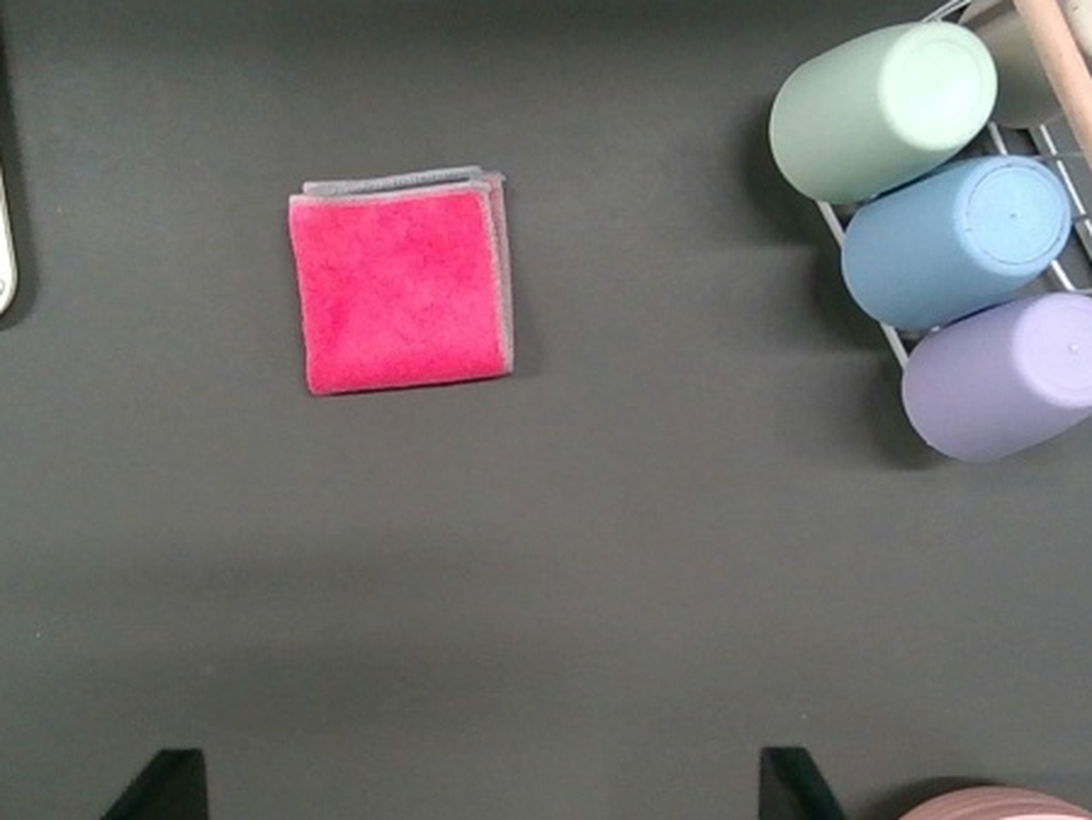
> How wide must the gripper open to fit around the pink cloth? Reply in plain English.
Around 4.7 inches, I'd say.
